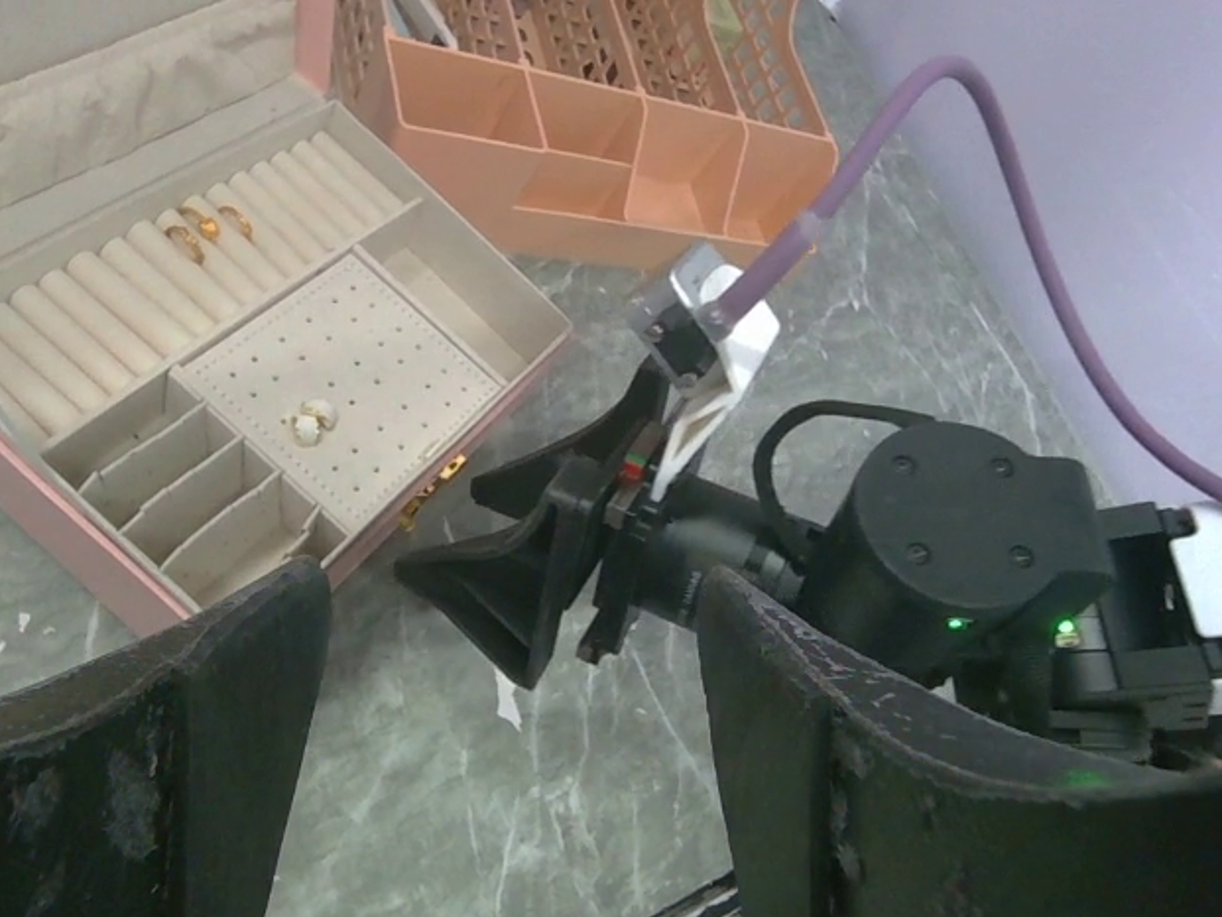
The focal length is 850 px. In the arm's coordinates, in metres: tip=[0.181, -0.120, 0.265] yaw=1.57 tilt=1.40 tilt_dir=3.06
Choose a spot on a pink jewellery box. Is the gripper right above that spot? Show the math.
Pink jewellery box: pixel (209, 333)
Spot straight below the gripper: (265, 783)
Offset right in the picture ≈ -0.062 m
Offset up in the picture ≈ 0.162 m
Picture right, in the arm's axes = (cos(yaw), sin(yaw)) = (cos(1.57), sin(1.57)) = (0.001, 1.000)
Picture up, in the arm's axes = (-sin(yaw), cos(yaw)) = (-1.000, 0.001)
Move = offset right × picture right + offset up × picture up = -0.062 × (0.001, 1.000) + 0.162 × (-1.000, 0.001) = (-0.162, -0.062) m
Goal = tip + move = (0.181, -0.120) + (-0.162, -0.062) = (0.019, -0.182) m
Length of the move = √((-0.162)² + (-0.062)²) = 0.173 m
Lined up (within 0.02 m)? 0.173 ≥ 0.02, so no
